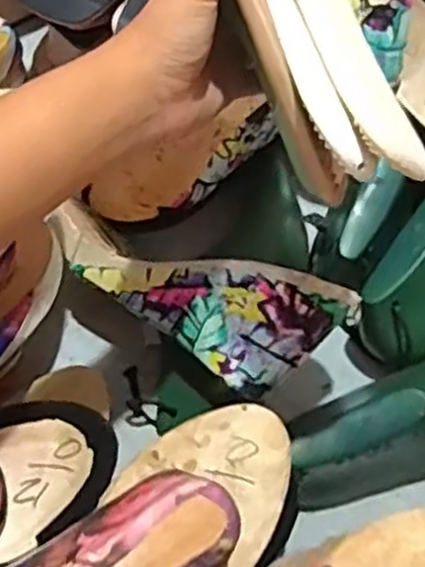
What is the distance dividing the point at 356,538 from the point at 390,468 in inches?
6.78

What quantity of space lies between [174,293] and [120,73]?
0.743ft

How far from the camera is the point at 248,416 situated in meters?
0.439

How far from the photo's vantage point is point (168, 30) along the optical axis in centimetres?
29.5

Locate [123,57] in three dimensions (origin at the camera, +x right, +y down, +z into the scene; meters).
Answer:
(-0.037, -0.094, 0.296)

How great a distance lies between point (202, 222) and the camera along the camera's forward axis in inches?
22.62

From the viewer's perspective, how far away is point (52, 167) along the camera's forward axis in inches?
11.38

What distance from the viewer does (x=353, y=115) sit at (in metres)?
0.283

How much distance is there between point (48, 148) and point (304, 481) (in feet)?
1.006

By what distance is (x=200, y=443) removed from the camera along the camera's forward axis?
43.7 centimetres

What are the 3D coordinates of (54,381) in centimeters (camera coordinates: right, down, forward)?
(-11.5, 6.9, 53.7)

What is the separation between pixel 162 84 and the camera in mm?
304

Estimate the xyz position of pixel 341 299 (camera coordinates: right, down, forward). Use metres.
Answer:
(0.076, 0.008, 0.456)

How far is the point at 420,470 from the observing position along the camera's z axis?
534mm

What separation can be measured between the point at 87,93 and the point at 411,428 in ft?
1.045

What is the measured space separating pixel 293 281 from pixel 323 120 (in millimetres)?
177

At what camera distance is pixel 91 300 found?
0.586 meters

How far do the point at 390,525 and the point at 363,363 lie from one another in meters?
0.241
